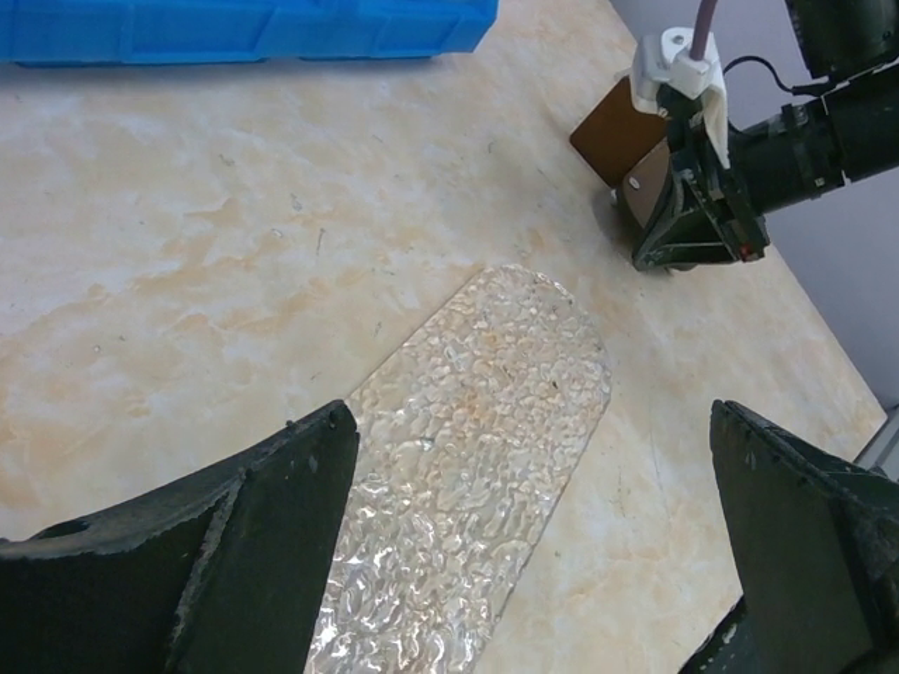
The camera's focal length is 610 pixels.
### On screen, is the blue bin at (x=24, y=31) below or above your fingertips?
In the photo, the blue bin at (x=24, y=31) is above the fingertips.

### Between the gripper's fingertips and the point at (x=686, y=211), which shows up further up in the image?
The point at (x=686, y=211) is further up in the image.

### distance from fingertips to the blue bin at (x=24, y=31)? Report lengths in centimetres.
The distance separating the blue bin from the fingertips is 25.1 centimetres.

